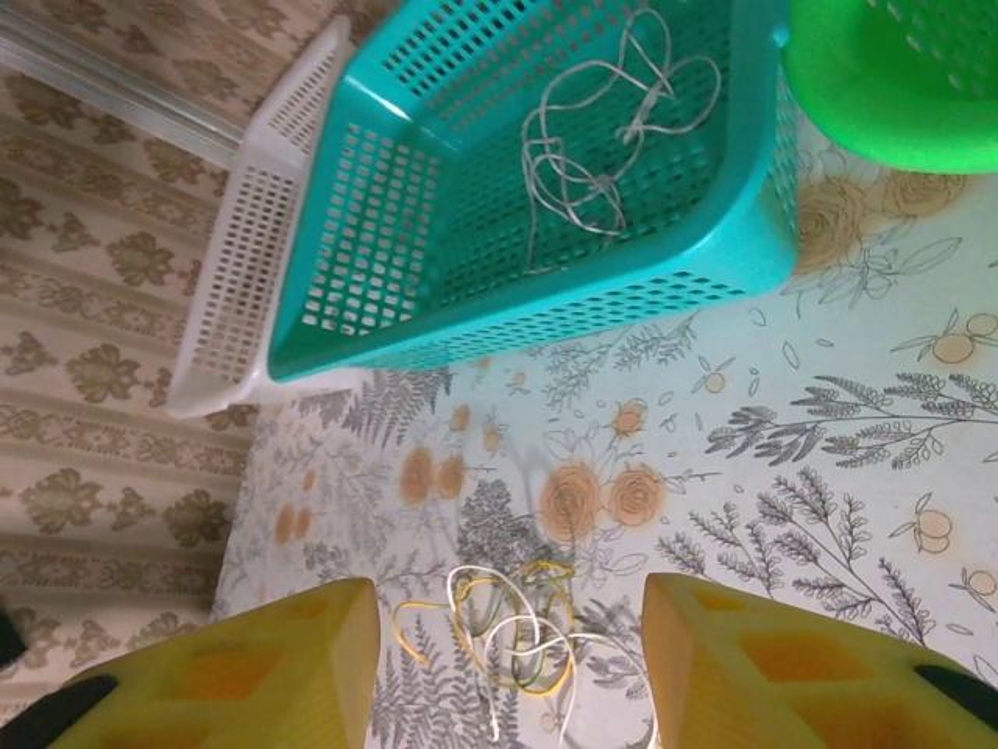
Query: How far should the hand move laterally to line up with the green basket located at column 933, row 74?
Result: Approximately 13.5 cm to the right.
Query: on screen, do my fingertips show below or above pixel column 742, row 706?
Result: In the picture, the fingertips are above pixel column 742, row 706.
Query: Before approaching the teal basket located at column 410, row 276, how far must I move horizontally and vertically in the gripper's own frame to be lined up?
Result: Go 6.9 cm to the left and 5.9 cm down.
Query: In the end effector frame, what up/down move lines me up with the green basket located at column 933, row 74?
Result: Target offset 7.7 cm up.
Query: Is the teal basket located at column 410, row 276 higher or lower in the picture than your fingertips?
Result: In the picture, the teal basket located at column 410, row 276 appears higher than the fingertips.
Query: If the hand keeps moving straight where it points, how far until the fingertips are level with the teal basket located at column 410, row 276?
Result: 38.8 cm from the fingertips.
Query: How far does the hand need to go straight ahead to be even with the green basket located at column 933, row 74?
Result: Roughly 14.1 cm ahead of the tips.
